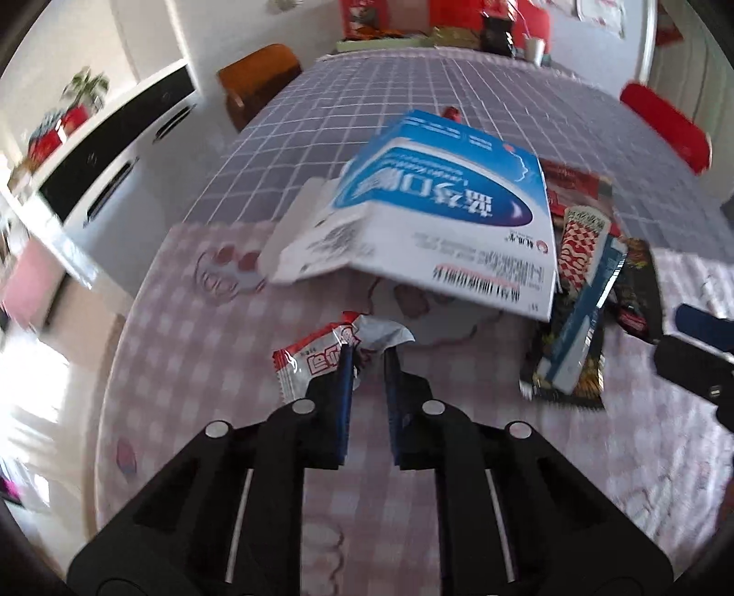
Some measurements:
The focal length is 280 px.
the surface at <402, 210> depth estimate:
12.6 cm
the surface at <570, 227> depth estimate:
15.2 cm
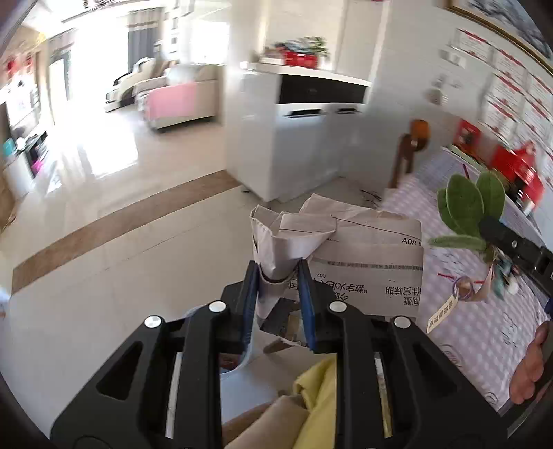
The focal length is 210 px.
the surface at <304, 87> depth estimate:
93.7 cm
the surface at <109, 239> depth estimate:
100.1 cm
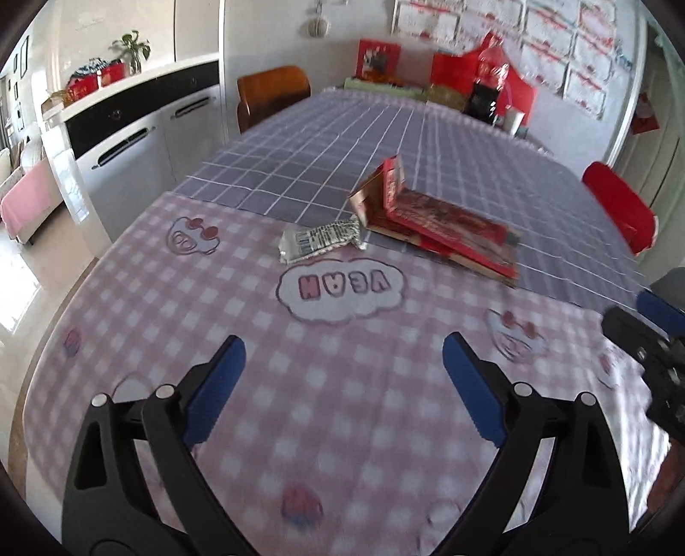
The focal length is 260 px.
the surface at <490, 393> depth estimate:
6.7 cm
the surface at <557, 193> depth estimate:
39.4 cm
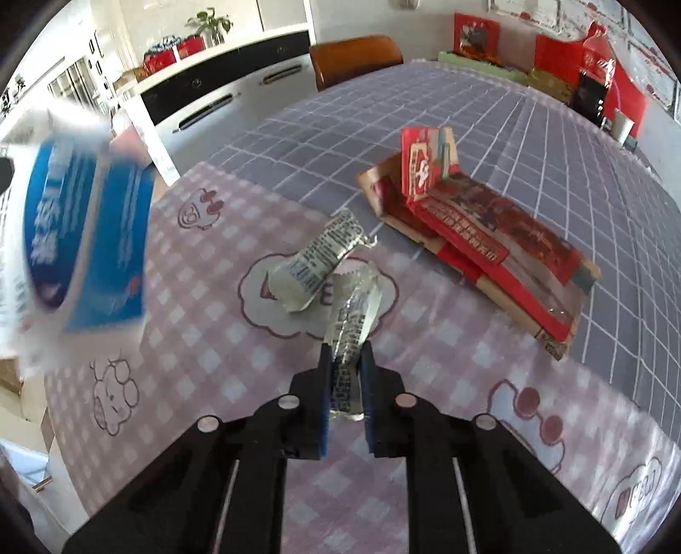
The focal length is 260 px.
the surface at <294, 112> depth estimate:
31.2 cm
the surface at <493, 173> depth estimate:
20.3 cm
